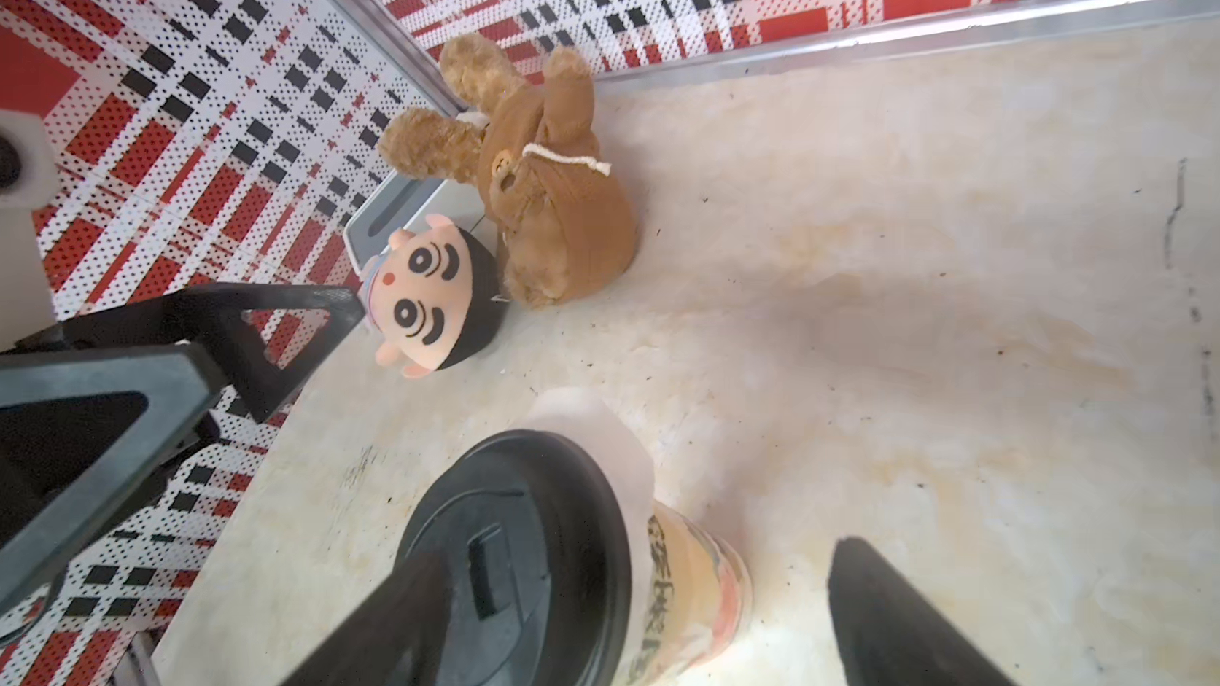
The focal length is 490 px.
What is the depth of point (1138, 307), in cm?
25.2
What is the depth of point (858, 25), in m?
0.460
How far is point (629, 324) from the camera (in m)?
0.408
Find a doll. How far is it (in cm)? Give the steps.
Location: (429, 300)
Edges: (417, 234), (451, 366)
Apparent size = sqrt((451 - 417)**2 + (366 - 234)**2) = 136 px
Physical size ~ 11.4 cm
Distance = focal length * physical size / apparent size = 490 * 11.4 / 136 = 41.1 cm
